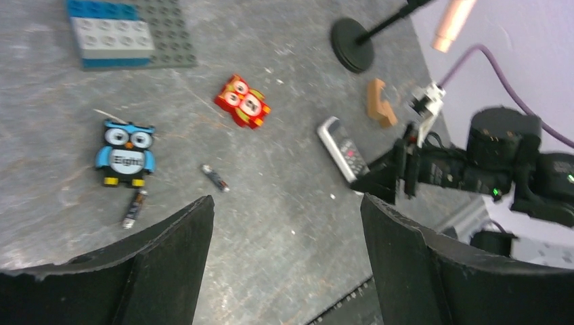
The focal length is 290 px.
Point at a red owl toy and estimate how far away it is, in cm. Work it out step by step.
Location: (239, 99)
Edge pixels: (223, 88), (263, 119)
Size in the image = sqrt((263 - 223)^2 + (119 - 88)^2) = 51 px
True size: about 6.7 cm
Distance from the camera = focal length * true size / size in the image = 290 * 6.7 / 51 = 38.1 cm
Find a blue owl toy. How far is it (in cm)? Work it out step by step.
Location: (124, 158)
Edge pixels: (122, 182), (132, 123)
Size in the image = sqrt((132 - 122)^2 + (182 - 123)^2) = 60 px
True size: about 6.3 cm
Distance from the camera = focal length * true size / size in the image = 290 * 6.3 / 60 = 30.4 cm
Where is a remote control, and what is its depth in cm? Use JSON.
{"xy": [334, 135], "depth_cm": 48.6}
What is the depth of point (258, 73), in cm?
44.3
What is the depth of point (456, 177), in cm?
38.9
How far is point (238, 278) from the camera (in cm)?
36.2
